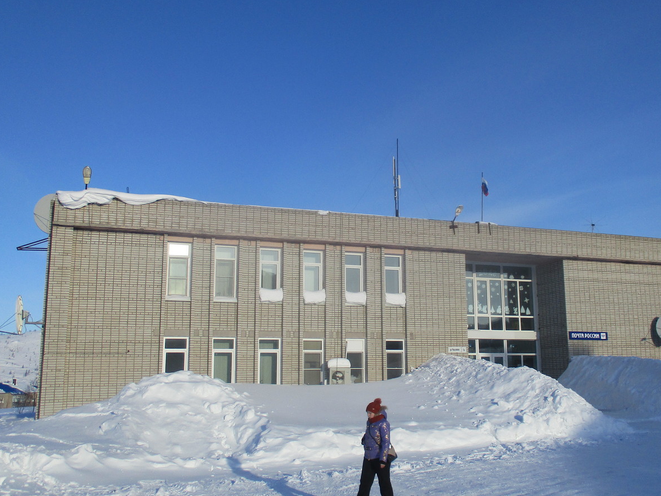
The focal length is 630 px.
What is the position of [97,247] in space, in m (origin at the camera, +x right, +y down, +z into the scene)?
(-6.39, -0.01, 17.66)

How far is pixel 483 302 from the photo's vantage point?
74.4ft

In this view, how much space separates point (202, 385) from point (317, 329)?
557 cm

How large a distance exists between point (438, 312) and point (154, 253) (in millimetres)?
9050

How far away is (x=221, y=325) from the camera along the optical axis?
1841 centimetres

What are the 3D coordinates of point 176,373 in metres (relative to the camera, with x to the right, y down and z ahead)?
(-3.62, 2.96, 15.08)

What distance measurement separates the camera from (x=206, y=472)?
9.97m

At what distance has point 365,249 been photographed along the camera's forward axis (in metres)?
20.1

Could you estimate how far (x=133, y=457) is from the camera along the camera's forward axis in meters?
10.3

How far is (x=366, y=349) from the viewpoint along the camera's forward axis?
1955 centimetres

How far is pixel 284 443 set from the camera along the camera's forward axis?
11041 mm

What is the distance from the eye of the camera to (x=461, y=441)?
39.0 ft

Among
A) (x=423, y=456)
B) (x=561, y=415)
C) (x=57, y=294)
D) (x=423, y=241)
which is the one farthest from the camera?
(x=423, y=241)

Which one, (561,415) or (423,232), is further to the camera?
(423,232)

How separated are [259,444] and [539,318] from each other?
1500 centimetres

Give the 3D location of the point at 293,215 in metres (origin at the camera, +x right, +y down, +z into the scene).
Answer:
(-1.14, -0.99, 19.27)

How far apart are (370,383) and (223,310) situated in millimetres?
4761

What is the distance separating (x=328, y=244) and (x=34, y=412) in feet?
31.8

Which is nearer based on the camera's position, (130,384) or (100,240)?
(130,384)

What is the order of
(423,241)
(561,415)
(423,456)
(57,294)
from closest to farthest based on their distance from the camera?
1. (423,456)
2. (561,415)
3. (57,294)
4. (423,241)

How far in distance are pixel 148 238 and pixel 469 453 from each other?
11.2 m

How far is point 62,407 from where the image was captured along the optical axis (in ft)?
54.6
